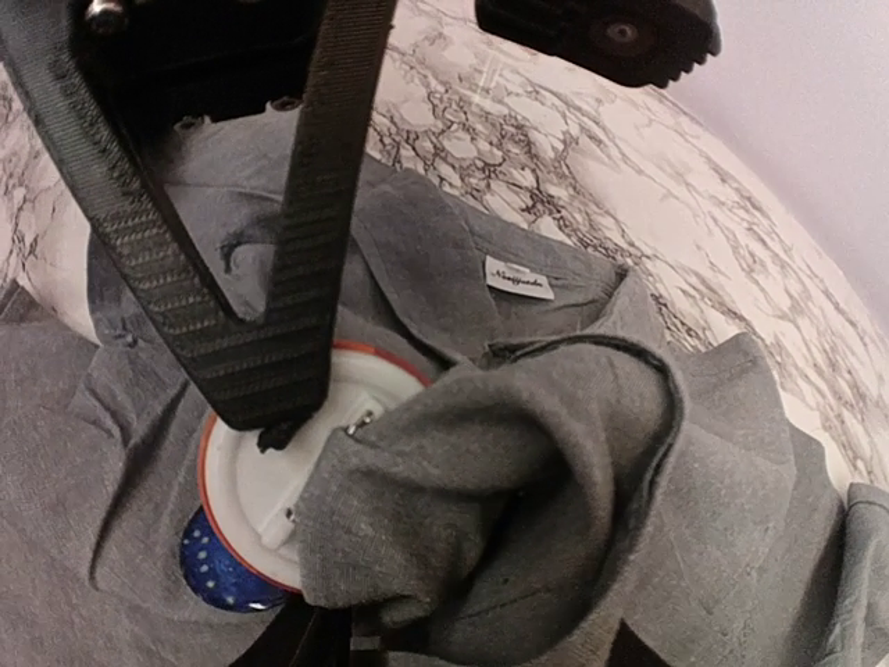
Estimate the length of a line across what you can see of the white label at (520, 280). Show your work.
Actual size: about 3.5 cm
Endpoints: (485, 270), (552, 290)
Size in the image = sqrt((552 - 485)^2 + (290 - 270)^2) = 70 px
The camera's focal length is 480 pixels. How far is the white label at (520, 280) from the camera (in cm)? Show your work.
Depth = focal length * actual size / size in the image = 480 * 3.5 / 70 = 24.0 cm
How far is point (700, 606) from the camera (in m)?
0.14
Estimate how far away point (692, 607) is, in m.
0.14
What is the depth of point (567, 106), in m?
0.37
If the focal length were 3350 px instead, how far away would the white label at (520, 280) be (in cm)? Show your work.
Depth = focal length * actual size / size in the image = 3350 * 3.5 / 70 = 167.5 cm
